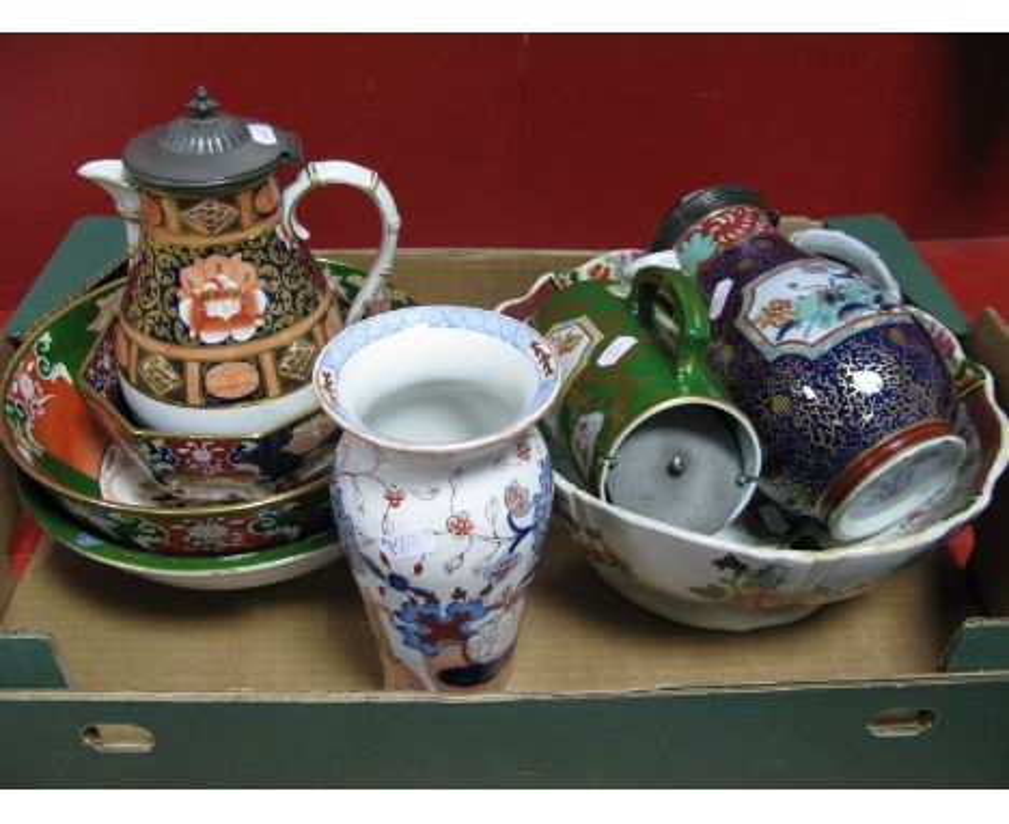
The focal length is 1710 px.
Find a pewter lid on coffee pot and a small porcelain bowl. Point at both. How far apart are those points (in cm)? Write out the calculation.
Pewter lid on coffee pot: at (208, 149), depth ≈ 101.7 cm
Small porcelain bowl: at (218, 451), depth ≈ 105.9 cm
Difference in the image plane ≈ 18.0 cm
Depth difference = 105.9 - 101.7 = 4.2 cm
Total distance = √(difference in the image plane² + depth difference²) = √(18.0² + 4.2²) = 18.5 cm
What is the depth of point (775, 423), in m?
1.088
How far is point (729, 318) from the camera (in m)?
1.136
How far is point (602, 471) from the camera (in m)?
1.073
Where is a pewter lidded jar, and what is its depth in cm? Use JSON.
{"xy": [227, 272], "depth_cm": 104.4}
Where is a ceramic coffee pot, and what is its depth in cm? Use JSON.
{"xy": [818, 367], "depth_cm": 107.4}
